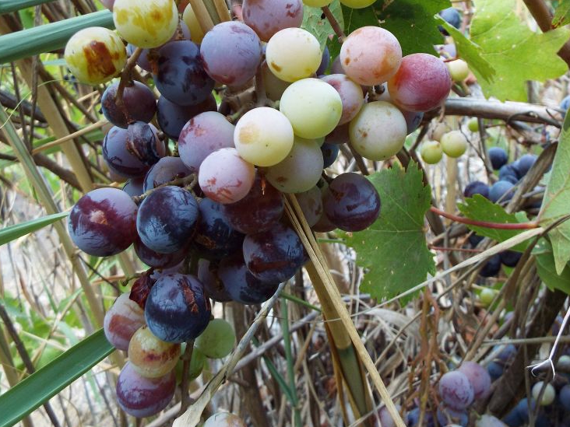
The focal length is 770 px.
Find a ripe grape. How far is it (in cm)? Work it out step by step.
Location: (103, 222)
Opposite edges: (77, 246), (131, 197)
Apparent size = √((131 - 77)² + (246 - 197)²) = 73 px
Real size ≈ 2.0 cm
Distance from the camera = focal length · real size / apparent size = 770 · 2.0 / 73 = 21.1 cm
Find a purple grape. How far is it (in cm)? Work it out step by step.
Location: (177, 308)
Opposite edges: (173, 341), (181, 274)
Apparent size = √((181 - 173)² + (341 - 274)²) = 67 px
Real size ≈ 1.8 cm
Distance from the camera = focal length · real size / apparent size = 770 · 1.8 / 67 = 20.7 cm
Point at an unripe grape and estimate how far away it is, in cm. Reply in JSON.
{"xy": [146, 15], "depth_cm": 19.1}
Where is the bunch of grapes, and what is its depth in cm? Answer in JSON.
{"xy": [229, 136], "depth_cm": 20.3}
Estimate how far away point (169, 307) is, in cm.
20.4
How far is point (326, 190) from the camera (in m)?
0.234
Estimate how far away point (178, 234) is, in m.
0.198
